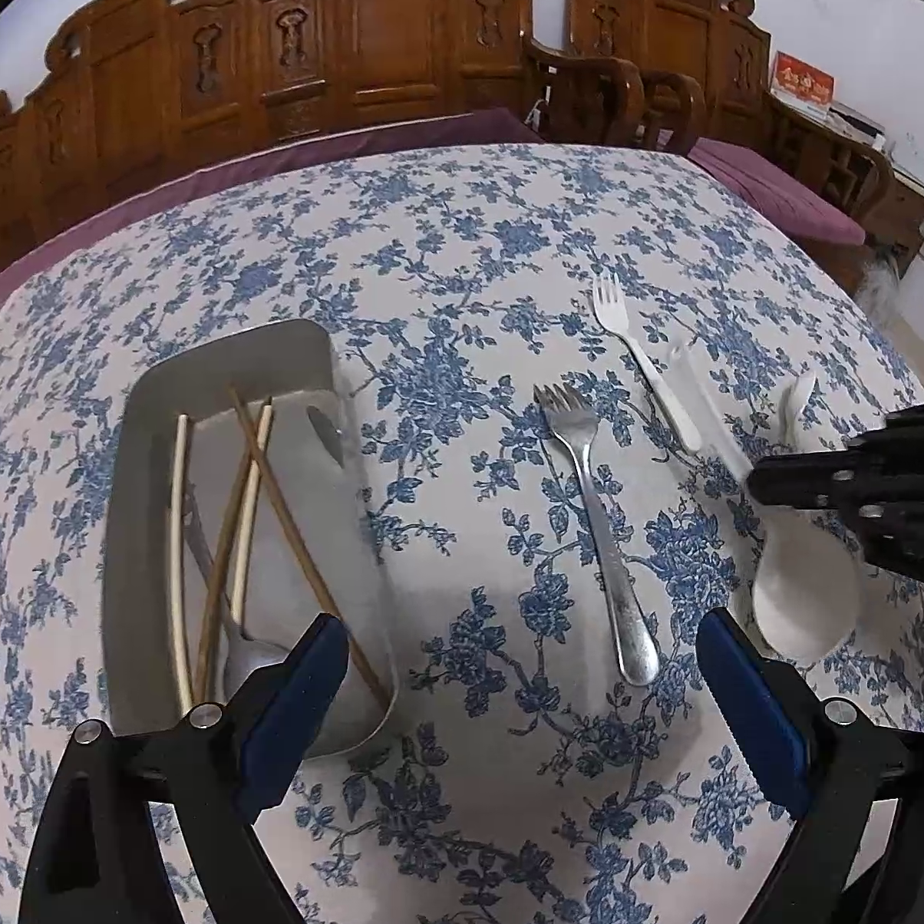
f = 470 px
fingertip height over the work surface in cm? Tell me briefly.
The drop is 7.7 cm.
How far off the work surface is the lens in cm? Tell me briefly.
It's 20.6 cm up.
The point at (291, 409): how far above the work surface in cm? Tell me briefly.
Its height is 0.0 cm.
